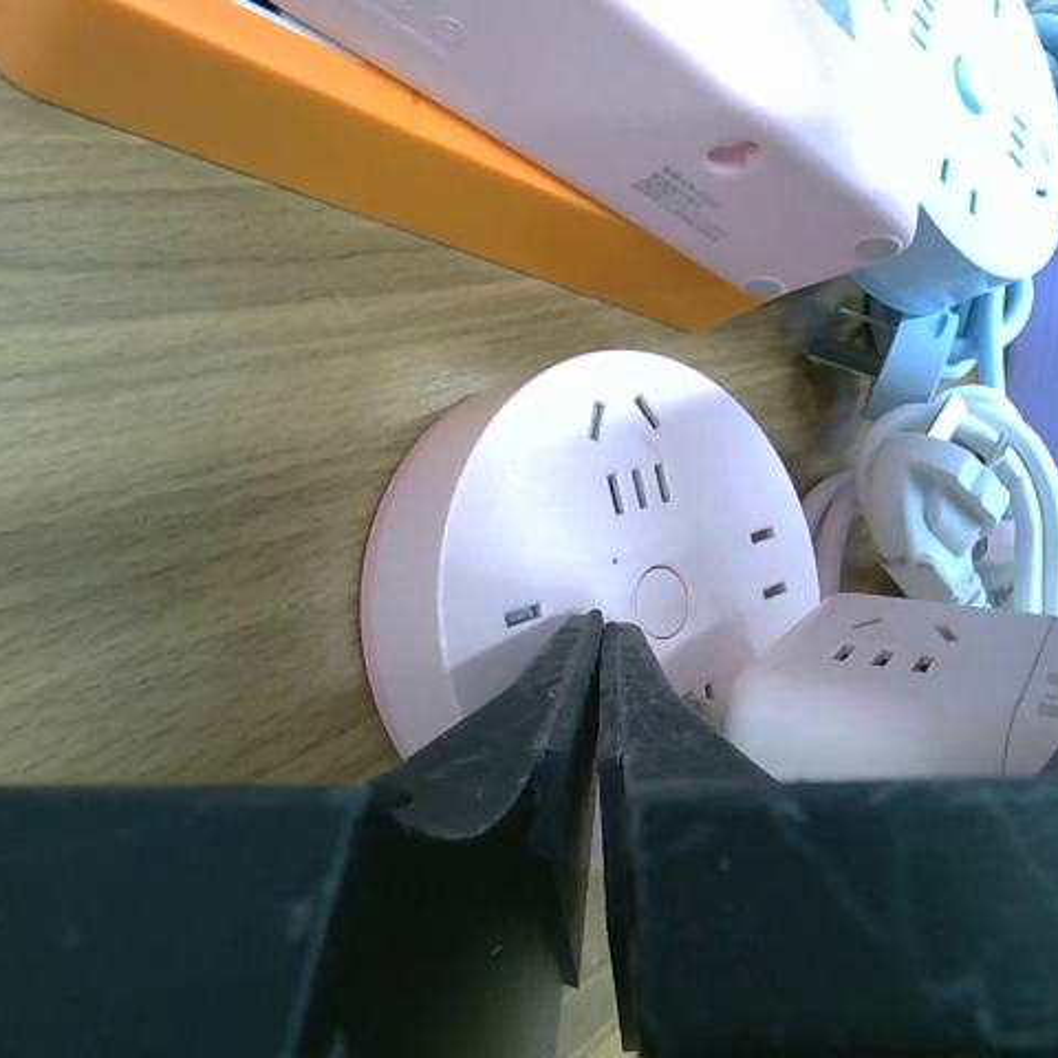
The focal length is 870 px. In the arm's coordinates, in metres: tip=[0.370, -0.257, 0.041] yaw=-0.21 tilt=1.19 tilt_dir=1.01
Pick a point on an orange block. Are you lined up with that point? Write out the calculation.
Orange block: pixel (208, 78)
Going straight down, the gripper lands at: (598, 635)
Gap right in the picture ≈ -0.067 m
Gap up in the picture ≈ 0.080 m
Picture right, in the arm's axes = (cos(yaw), sin(yaw)) = (cos(-0.21), sin(-0.21)) = (0.978, -0.208)
Picture up, in the arm's axes = (-sin(yaw), cos(yaw)) = (0.208, 0.978)
Move = gap right · picture right + gap up · picture up = -0.067 · (0.978, -0.208) + 0.080 · (0.208, 0.978) = (-0.049, 0.092) m
Goal = tip + move = (0.370, -0.257) + (-0.049, 0.092) = (0.321, -0.165) m
Length of the move = √((-0.049)² + 0.092²) = 0.104 m
Lined up (within 0.02 m)? 0.104 ≥ 0.02, so no
